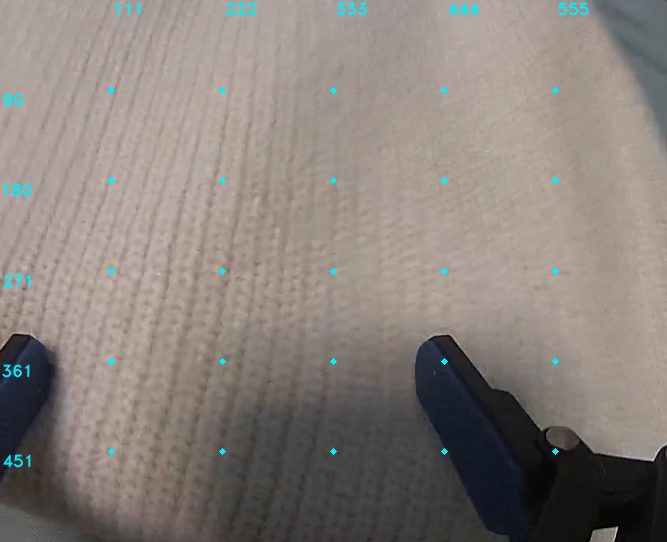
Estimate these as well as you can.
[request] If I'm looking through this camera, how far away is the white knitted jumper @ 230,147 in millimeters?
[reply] 118
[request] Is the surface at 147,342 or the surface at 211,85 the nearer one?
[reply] surface at 147,342
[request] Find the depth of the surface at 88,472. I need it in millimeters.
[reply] 86
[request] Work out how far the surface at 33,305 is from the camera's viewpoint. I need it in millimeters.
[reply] 94
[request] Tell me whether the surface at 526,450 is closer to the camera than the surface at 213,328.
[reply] Yes
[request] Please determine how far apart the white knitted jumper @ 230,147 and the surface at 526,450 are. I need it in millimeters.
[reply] 98
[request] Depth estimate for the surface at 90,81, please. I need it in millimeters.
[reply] 117
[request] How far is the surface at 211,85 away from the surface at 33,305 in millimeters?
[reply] 78
